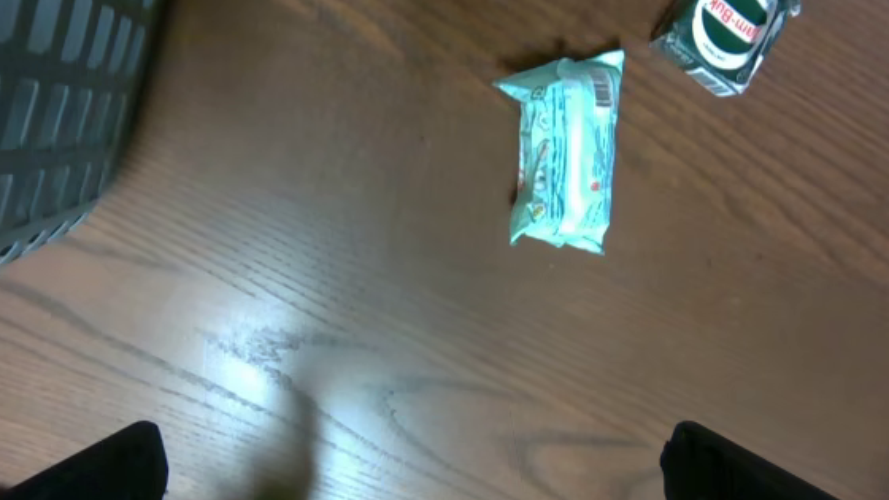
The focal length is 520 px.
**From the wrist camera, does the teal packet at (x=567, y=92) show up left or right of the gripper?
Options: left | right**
right

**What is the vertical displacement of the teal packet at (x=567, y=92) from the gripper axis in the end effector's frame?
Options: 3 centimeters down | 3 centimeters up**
3 centimeters up

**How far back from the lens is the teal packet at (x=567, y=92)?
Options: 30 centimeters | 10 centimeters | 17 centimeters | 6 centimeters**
30 centimeters

